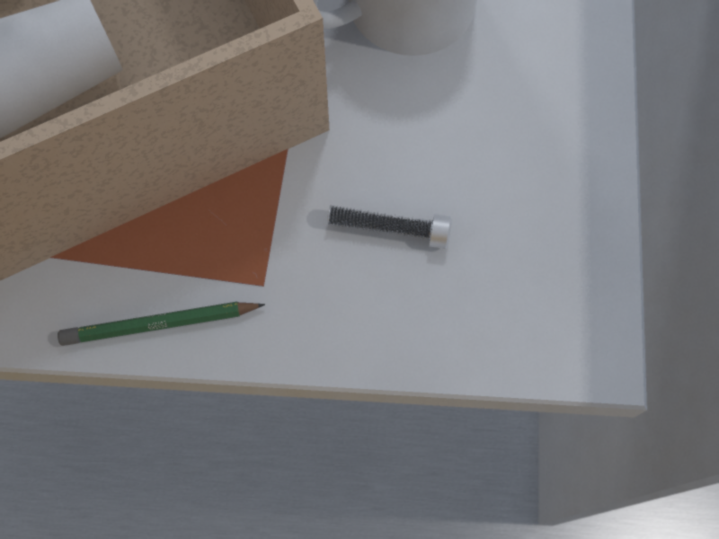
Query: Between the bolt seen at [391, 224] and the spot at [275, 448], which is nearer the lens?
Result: bolt seen at [391, 224]
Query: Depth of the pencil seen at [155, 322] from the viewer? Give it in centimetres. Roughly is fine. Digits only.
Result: 52
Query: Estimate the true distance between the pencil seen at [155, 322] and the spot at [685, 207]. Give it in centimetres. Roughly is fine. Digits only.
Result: 48
